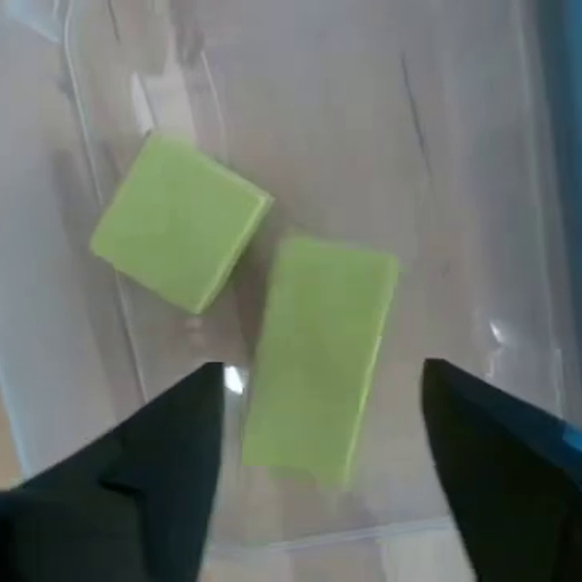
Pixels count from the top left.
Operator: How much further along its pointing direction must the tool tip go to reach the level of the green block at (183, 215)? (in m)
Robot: 0.020 m
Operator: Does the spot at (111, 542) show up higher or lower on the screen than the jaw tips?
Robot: lower
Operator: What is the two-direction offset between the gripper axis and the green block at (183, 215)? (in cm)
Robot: 3.2 cm to the left; 3.0 cm up
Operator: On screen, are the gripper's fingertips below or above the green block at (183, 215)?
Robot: below
